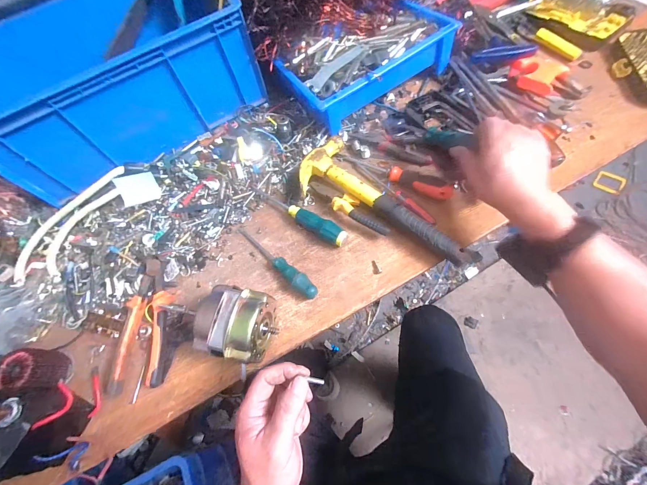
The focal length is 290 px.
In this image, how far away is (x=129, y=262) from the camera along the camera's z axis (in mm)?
486

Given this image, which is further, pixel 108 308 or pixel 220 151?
pixel 220 151

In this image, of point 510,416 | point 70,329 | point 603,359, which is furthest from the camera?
point 510,416

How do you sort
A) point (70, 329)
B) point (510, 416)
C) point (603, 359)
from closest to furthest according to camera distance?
point (603, 359)
point (70, 329)
point (510, 416)

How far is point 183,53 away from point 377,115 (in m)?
0.36

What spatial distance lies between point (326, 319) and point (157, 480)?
80.8 cm

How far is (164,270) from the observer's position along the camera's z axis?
0.46 meters

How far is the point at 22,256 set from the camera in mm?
491

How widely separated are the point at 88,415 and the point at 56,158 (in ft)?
1.35

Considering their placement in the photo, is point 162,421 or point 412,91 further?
point 412,91

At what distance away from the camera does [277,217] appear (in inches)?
19.74

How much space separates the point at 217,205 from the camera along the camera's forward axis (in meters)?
0.52

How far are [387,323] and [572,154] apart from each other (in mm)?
775

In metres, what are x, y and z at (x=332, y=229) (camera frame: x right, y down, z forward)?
(0.015, -0.020, 0.447)

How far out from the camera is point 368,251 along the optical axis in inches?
17.70

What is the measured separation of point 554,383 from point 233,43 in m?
1.25

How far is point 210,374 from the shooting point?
1.327 feet

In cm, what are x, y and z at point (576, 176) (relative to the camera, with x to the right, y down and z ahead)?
(40.5, -10.5, 46.3)

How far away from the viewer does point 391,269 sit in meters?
0.43

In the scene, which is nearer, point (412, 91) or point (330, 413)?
point (412, 91)

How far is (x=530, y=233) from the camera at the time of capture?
32.9cm

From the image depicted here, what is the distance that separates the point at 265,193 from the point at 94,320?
332 mm

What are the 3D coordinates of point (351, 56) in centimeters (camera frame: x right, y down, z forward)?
(5.3, -35.2, 54.6)
